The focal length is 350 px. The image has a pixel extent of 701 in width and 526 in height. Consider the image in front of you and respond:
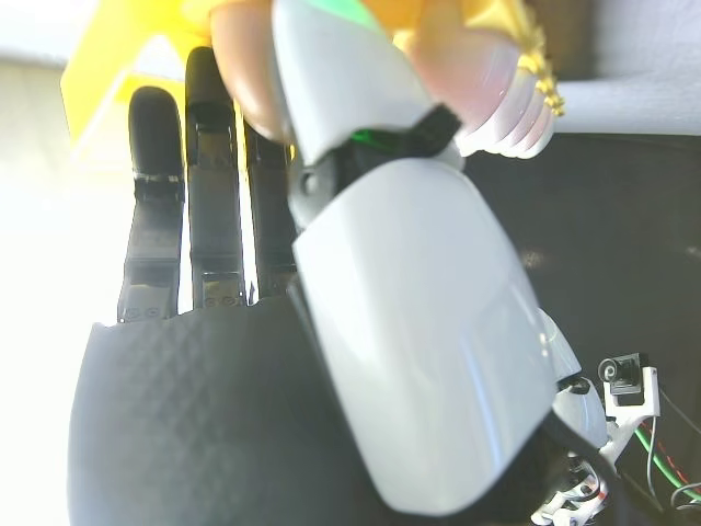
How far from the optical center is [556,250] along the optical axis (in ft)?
2.111

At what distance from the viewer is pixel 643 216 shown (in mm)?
584

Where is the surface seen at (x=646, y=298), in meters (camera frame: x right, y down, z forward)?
(0.547, 0.048, 0.626)

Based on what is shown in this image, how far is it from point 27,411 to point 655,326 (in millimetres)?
929

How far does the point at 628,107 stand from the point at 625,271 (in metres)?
0.406

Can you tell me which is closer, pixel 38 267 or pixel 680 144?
pixel 38 267

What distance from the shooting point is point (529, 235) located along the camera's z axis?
65.2 centimetres

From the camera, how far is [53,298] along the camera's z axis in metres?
0.294

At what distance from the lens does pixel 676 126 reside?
408 millimetres

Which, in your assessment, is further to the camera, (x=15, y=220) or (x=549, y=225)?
(x=549, y=225)

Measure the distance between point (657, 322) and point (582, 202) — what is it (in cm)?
28.4

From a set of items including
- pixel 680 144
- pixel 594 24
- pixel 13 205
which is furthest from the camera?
pixel 680 144

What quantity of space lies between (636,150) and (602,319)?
313 millimetres

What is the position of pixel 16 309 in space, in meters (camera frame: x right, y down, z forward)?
(-0.283, 0.031, 0.278)

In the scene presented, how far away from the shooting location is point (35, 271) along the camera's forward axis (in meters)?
0.286

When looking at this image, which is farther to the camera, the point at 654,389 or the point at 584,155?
the point at 584,155

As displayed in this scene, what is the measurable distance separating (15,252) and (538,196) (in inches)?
28.26

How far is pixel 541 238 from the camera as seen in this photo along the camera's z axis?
2.120ft

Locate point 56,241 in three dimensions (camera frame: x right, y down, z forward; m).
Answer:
(-0.262, -0.027, 0.294)

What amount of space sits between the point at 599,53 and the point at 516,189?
47.6 cm

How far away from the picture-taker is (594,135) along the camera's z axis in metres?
0.551

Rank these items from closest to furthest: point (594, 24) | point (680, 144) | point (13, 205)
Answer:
point (594, 24) < point (13, 205) < point (680, 144)

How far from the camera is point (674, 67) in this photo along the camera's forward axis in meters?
0.198
